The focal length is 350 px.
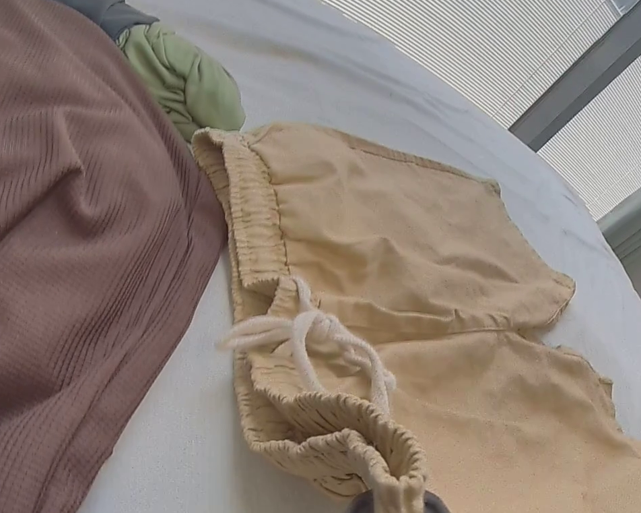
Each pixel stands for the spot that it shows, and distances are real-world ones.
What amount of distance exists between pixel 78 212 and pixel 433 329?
224mm

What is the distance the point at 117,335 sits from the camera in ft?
0.492

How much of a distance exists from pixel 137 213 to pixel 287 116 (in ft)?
0.750

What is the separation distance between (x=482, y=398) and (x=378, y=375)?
12.7 cm

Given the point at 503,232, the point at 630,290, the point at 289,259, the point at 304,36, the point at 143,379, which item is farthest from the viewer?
the point at 630,290

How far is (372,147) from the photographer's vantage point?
1.292 feet

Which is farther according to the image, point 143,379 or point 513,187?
point 513,187

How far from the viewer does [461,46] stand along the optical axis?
1.150 meters

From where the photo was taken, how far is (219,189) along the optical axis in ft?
0.782

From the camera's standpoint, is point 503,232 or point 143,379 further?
point 503,232

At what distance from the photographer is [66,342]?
5.03 inches

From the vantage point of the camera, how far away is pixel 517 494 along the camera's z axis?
178 mm

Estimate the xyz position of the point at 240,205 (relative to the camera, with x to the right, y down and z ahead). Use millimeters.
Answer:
(-49, -32, 218)

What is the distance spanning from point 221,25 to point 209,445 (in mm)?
481

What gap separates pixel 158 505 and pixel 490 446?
0.205 metres

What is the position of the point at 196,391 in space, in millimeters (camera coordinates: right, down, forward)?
(-62, 63, 160)

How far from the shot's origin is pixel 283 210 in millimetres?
220

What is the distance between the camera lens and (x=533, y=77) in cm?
120.2

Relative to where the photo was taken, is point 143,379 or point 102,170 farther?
point 102,170

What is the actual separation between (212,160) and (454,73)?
131.0 centimetres

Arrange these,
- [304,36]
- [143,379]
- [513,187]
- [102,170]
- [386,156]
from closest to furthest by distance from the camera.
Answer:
[143,379]
[102,170]
[386,156]
[304,36]
[513,187]

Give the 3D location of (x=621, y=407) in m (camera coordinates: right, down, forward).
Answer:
(0.415, 0.201, 0.342)

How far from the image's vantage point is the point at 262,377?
14.0 centimetres
